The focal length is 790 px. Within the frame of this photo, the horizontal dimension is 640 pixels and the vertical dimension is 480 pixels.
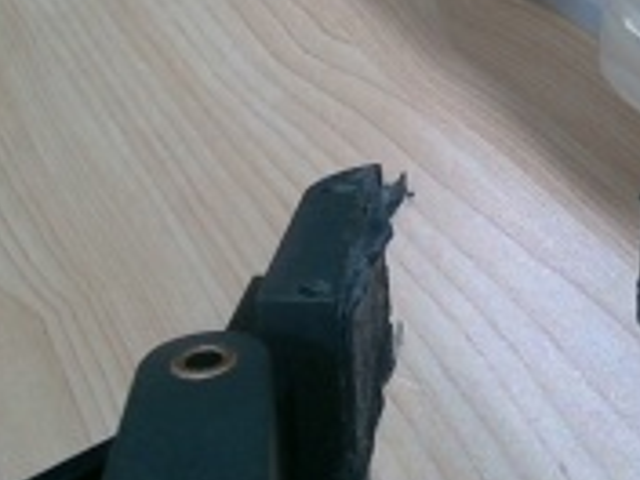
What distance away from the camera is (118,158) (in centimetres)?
26.0

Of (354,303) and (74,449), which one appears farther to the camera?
(74,449)

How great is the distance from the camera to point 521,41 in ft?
0.773

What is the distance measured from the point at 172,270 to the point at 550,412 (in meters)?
0.111

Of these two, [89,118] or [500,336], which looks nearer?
[500,336]

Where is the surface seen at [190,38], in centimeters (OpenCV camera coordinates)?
(-4.4, -7.1, 28.4)

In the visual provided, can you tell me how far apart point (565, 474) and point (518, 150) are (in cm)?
8.9

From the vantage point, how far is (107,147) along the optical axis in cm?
26.4

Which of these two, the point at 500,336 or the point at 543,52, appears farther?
the point at 543,52

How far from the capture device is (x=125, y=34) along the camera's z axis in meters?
0.296

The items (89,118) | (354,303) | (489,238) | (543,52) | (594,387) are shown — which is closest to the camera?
(354,303)

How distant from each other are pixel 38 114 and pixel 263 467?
248 millimetres

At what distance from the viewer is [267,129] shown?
0.811 feet

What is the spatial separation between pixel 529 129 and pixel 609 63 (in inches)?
1.60

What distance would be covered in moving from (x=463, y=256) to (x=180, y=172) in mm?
95

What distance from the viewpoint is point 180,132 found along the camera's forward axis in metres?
0.258

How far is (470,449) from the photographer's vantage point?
0.172 metres

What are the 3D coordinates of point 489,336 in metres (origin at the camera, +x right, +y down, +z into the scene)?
(0.040, 0.023, 0.186)

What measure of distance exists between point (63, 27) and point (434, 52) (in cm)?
14.8

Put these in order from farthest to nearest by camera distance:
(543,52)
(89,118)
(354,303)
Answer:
(89,118) > (543,52) > (354,303)

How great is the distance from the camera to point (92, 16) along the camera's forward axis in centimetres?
30.9

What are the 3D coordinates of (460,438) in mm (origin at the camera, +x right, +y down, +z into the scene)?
(31, 44, 175)

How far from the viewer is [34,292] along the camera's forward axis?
0.239 meters
